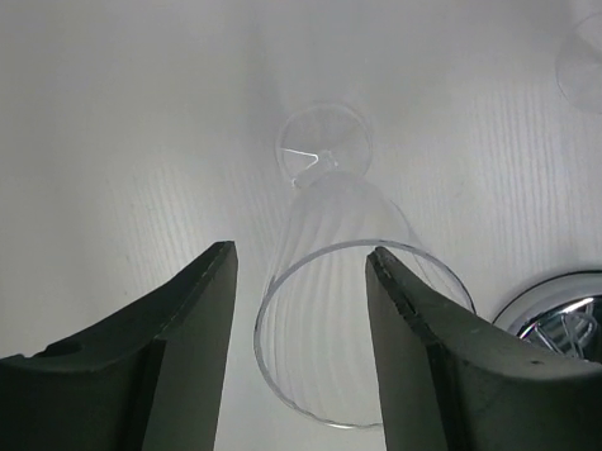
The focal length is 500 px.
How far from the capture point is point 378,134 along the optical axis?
310mm

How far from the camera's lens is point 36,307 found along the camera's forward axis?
1.191 ft

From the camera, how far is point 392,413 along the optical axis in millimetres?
111

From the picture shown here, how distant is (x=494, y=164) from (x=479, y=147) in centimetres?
1.4

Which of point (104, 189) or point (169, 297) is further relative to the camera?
point (104, 189)

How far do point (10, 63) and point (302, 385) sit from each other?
296 mm

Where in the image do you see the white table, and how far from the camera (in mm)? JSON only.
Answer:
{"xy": [37, 81], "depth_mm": 316}

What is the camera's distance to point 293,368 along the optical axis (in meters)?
0.360

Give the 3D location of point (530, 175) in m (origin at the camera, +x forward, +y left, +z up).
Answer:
(0.310, -0.144, 0.032)

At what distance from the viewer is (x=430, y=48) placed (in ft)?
0.960

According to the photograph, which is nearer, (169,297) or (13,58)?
(169,297)

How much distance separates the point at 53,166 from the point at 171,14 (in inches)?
5.15

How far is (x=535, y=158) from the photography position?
0.306 meters

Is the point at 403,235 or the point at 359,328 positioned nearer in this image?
the point at 403,235

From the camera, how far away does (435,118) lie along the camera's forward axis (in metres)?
0.304

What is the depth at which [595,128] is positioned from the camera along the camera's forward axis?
299 millimetres

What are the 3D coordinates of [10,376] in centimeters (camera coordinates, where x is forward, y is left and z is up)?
(4.3, 2.5, -1.3)

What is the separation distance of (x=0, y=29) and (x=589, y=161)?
38.3 cm
